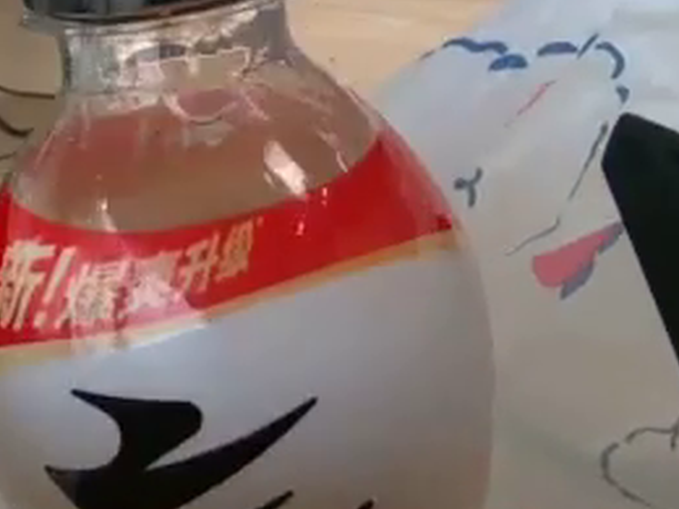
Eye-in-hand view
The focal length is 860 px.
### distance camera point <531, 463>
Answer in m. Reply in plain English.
The estimated depth of point <531, 463> from the camera is 0.239 m.

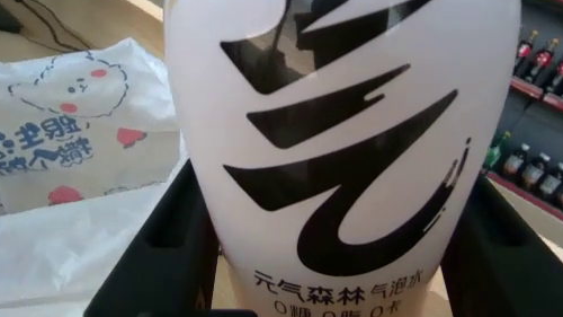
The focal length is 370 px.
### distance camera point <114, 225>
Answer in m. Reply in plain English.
The estimated depth of point <114, 225> from the camera is 0.162 m.

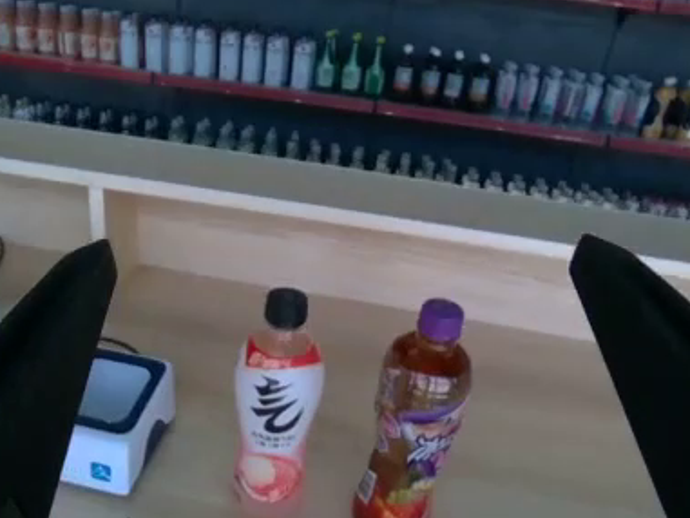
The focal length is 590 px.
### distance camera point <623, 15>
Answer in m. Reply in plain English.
The estimated depth of point <623, 15> from the camera is 2.062 m.

